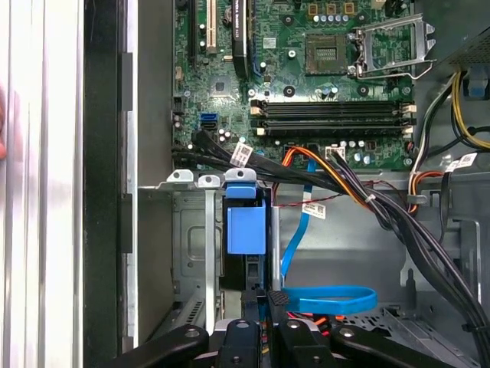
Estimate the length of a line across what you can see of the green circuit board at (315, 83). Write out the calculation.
True span ≈ 24.5 cm
Edges: (174, 82), (411, 85)
Apparent span = √((411 − 174)² + (85 − 82)²) = 237 px
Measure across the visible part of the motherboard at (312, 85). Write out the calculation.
True span ≈ 24.6 cm
Edges: (174, 85), (412, 85)
Apparent span = 412 − 174 = 238 px
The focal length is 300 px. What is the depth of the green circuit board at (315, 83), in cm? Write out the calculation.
Distance from the camera = focal length × true span / apparent span = 300 × 24.5 / 237 = 31.0 cm
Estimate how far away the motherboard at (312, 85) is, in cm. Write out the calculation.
Distance from the camera = focal length × true span / apparent span = 300 × 24.6 / 238 = 31.0 cm
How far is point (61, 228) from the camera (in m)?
0.342
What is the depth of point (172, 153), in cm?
29.5
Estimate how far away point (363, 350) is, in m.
0.100
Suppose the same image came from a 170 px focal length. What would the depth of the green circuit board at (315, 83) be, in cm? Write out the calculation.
Distance from the camera = focal length × true span / apparent span = 170 × 24.5 / 237 = 17.6 cm
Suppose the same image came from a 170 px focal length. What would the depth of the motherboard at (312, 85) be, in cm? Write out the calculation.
Distance from the camera = focal length × true span / apparent span = 170 × 24.6 / 238 = 17.6 cm
